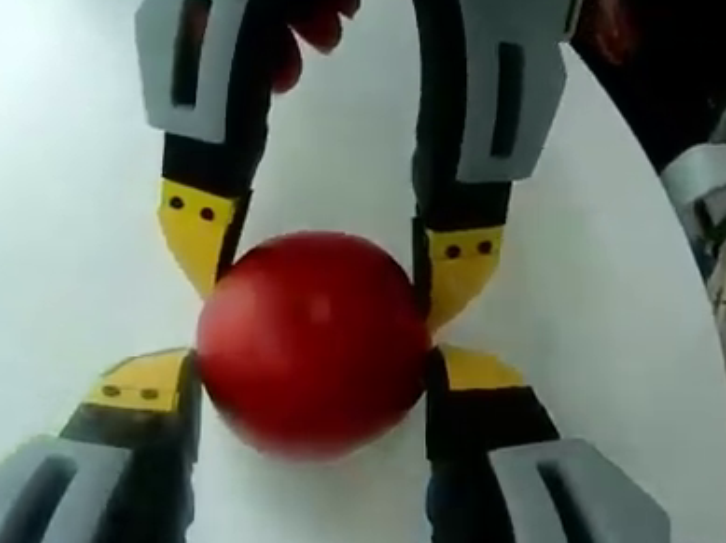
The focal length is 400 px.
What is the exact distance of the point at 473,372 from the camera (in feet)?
0.35

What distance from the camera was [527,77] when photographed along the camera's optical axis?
0.259 ft

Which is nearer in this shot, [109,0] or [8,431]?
[8,431]

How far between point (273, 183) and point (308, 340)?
0.280 feet

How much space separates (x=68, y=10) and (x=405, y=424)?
0.36 m

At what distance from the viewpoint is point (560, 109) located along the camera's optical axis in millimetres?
187

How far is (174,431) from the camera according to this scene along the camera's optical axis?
0.241ft

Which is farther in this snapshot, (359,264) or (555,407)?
(555,407)

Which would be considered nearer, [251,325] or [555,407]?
[251,325]

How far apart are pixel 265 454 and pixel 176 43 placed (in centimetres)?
12.0

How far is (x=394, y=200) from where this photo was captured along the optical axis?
0.16 meters

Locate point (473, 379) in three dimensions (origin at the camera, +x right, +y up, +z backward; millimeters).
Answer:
(30, -30, -102)

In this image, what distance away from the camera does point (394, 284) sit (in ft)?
0.39

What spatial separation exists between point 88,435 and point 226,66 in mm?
89

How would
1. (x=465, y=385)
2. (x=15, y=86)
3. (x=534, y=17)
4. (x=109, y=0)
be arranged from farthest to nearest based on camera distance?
(x=109, y=0), (x=15, y=86), (x=465, y=385), (x=534, y=17)

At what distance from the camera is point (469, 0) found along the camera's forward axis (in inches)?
2.51

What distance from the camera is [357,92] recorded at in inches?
7.07

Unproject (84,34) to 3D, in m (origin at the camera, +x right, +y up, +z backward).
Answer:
(-0.191, 0.157, -0.185)

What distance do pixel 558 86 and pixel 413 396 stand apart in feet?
0.31

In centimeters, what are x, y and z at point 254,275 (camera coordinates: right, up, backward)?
(-3.0, -0.1, -11.0)

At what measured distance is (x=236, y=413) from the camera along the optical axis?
0.10m

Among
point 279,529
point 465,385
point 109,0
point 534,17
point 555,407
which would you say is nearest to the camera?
point 534,17

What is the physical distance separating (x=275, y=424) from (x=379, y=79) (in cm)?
16.5
